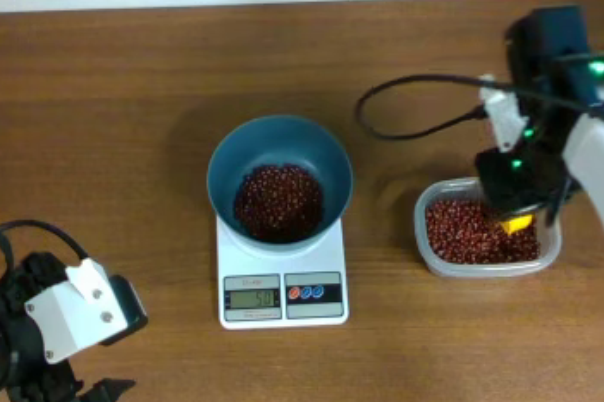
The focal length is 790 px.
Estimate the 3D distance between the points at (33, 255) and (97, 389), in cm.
12.1
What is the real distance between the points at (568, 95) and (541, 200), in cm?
18.7
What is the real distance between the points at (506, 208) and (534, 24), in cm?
16.8
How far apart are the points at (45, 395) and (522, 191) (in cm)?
45.2
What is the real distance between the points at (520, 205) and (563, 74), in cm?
18.8
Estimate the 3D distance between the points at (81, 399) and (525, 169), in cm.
41.8
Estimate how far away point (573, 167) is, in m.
0.561
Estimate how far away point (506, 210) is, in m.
0.720
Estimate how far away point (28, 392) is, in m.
0.601
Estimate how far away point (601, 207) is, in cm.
54.0
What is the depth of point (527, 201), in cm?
72.0
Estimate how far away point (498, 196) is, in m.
0.724
